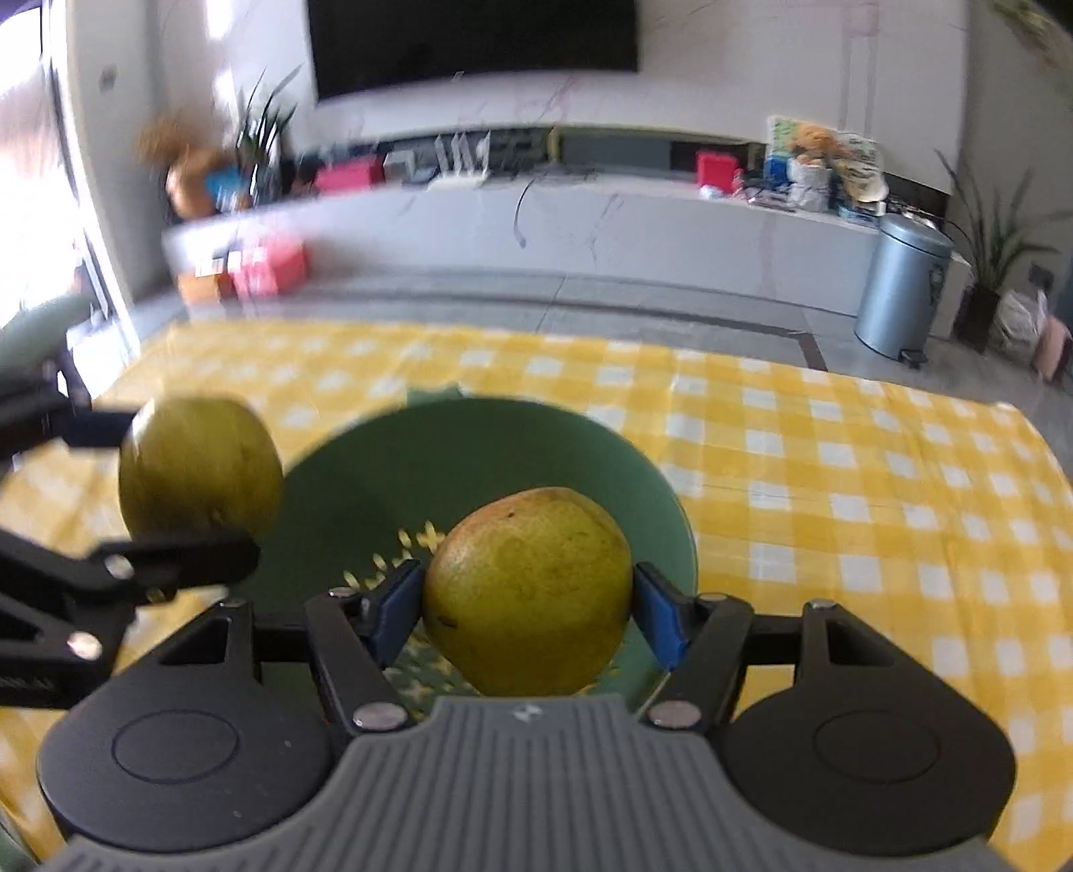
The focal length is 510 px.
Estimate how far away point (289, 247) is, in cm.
169.3
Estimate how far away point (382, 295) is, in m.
1.566
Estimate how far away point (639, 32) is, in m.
1.124
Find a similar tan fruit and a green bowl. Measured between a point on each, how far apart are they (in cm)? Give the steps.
Similar tan fruit: at (530, 582), depth ≈ 11.3 cm
Green bowl: at (437, 458), depth ≈ 26.9 cm
Offset in the image plane ≈ 5.6 cm
Depth offset = 26.9 - 11.3 = 15.6 cm
Total distance = √(offset in the image plane² + depth offset²) = √(5.6² + 15.6²) = 16.6 cm
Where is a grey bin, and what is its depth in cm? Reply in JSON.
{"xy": [907, 277], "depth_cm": 103.0}
